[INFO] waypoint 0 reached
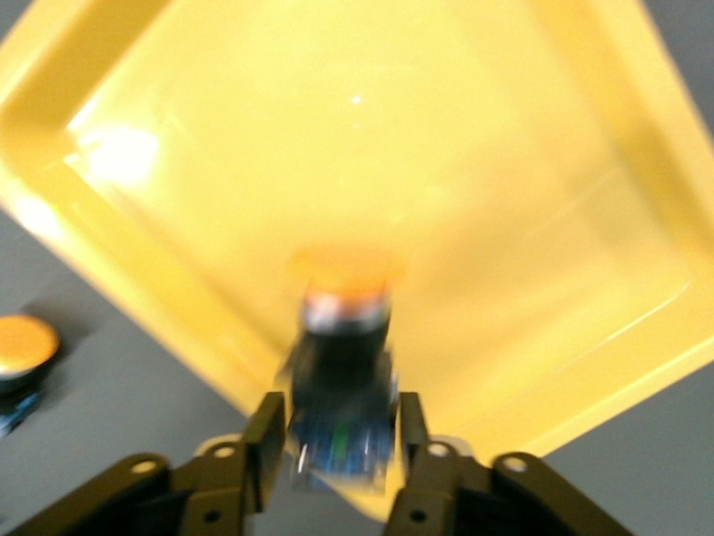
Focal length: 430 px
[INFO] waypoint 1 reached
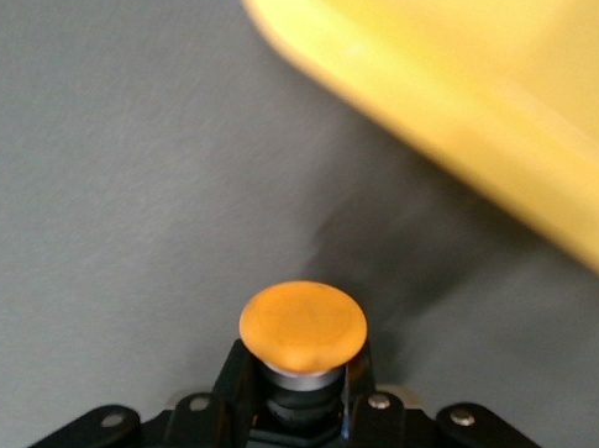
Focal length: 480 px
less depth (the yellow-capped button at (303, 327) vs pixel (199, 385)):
the yellow-capped button at (303, 327)
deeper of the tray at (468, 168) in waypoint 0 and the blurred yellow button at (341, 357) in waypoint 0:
the tray
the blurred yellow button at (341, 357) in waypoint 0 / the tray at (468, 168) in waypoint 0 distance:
0.124 meters
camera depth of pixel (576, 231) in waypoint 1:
0.141 meters
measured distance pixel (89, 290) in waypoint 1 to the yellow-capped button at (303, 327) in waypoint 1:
0.102 meters
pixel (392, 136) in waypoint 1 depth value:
0.161 meters
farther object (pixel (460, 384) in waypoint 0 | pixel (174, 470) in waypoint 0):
pixel (460, 384) in waypoint 0
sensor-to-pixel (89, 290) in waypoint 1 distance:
0.195 meters
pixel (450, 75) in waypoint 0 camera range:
0.208 meters
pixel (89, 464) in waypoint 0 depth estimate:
0.301 meters
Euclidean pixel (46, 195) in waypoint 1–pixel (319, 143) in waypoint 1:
0.104 meters
